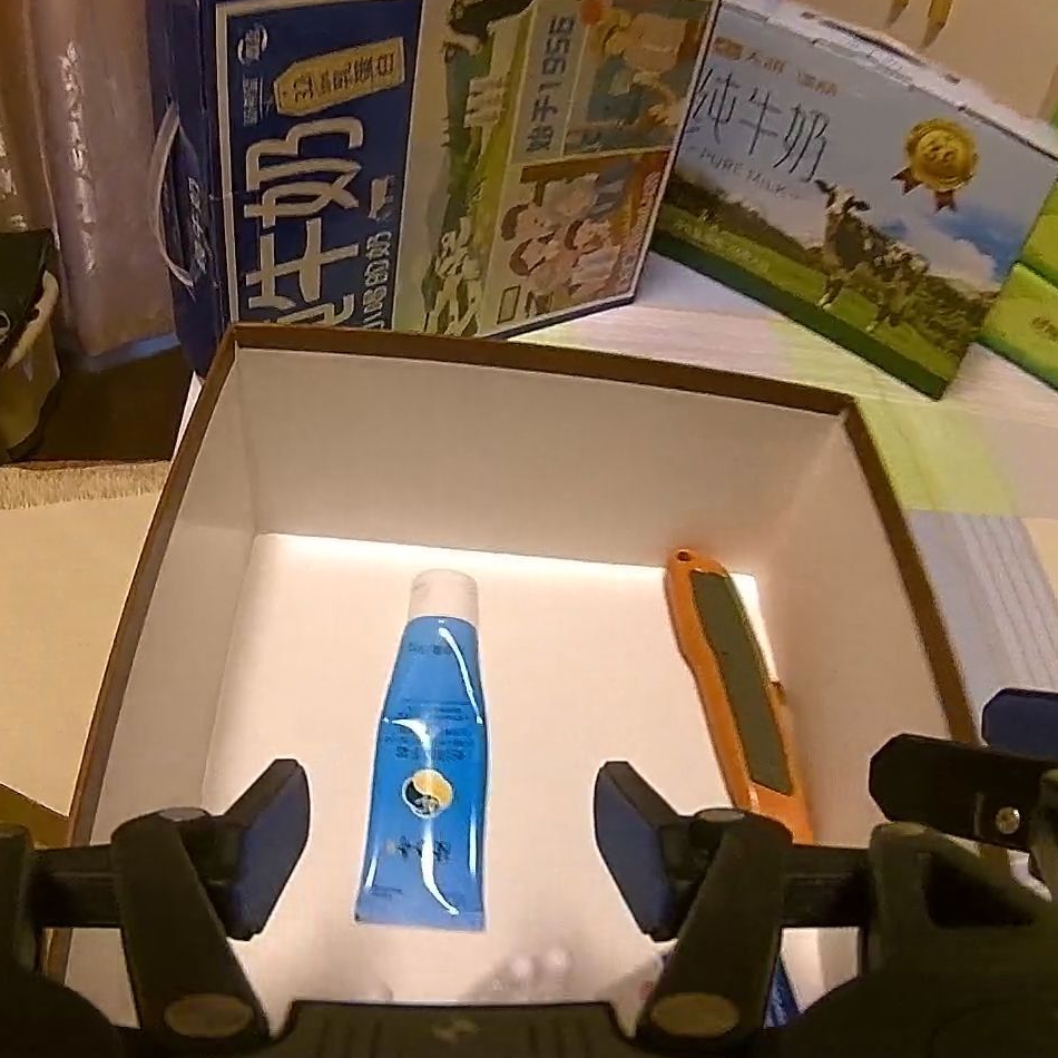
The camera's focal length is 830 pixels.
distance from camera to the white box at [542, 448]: 33 centimeters
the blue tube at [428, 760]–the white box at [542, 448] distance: 13 centimeters
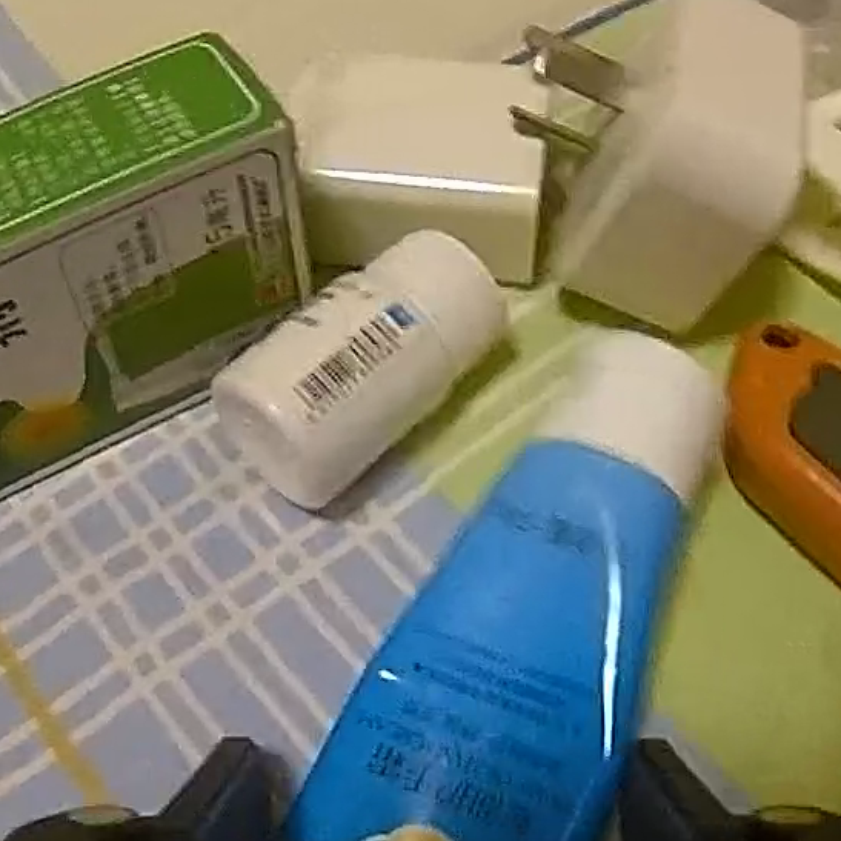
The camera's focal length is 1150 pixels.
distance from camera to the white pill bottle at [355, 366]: 18 centimeters
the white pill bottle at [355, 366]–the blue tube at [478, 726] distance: 6 centimeters
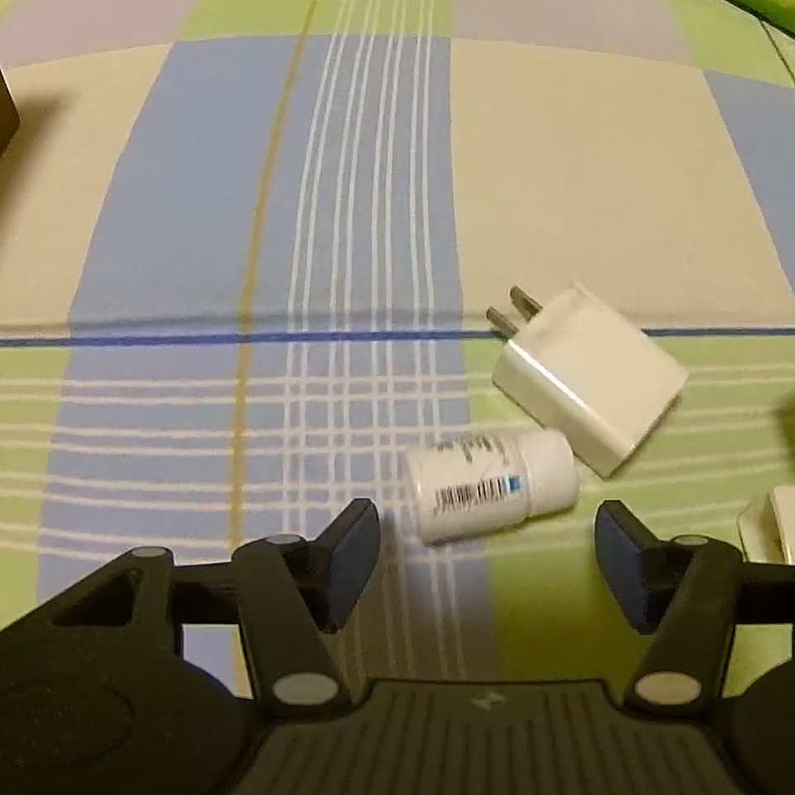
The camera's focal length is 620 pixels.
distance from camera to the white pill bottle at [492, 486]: 17 centimeters
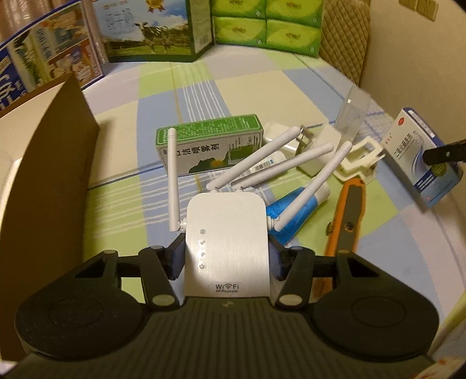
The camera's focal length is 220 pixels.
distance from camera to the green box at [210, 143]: 22 centimeters
